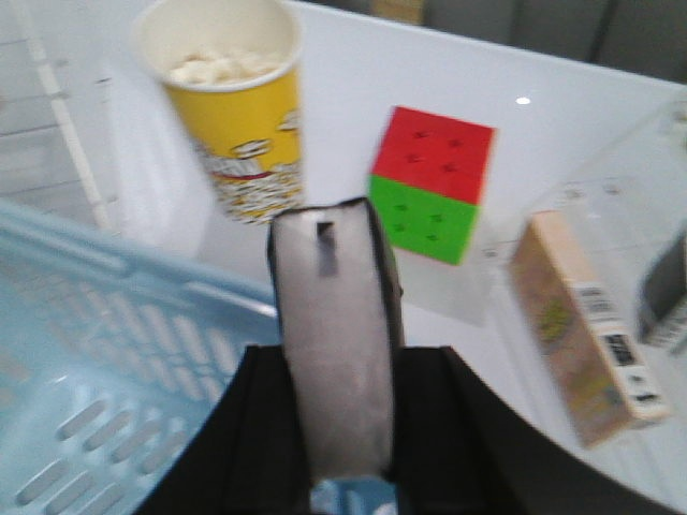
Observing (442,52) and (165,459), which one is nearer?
(165,459)

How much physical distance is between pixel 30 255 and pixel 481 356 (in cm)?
32.3

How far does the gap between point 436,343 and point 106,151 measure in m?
0.379

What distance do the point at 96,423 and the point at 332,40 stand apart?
0.498m

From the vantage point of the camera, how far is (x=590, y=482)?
73mm

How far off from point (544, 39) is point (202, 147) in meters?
0.596

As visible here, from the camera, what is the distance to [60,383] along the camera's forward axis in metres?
0.399

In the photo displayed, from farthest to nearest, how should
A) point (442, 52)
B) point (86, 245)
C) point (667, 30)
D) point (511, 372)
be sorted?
point (667, 30), point (442, 52), point (511, 372), point (86, 245)

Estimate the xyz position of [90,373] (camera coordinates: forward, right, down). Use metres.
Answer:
(0.399, -0.187, 0.097)

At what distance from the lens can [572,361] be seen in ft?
1.217

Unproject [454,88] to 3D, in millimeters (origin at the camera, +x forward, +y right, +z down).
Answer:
(610, 132, -180)

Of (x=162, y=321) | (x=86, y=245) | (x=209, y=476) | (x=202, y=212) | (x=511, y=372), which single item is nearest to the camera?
(x=209, y=476)

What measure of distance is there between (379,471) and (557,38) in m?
0.815

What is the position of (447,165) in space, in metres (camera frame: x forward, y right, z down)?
(0.418, 0.084, -0.063)

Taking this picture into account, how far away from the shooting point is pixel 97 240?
0.255 meters

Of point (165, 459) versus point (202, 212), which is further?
point (202, 212)

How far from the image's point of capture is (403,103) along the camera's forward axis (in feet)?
1.946

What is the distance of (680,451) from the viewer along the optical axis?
0.386 meters

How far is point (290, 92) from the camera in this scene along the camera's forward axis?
368mm

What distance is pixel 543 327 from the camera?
40.5 centimetres

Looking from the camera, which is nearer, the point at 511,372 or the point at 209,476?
the point at 209,476

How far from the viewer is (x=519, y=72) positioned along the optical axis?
2.060 ft

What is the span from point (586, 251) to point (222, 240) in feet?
0.990
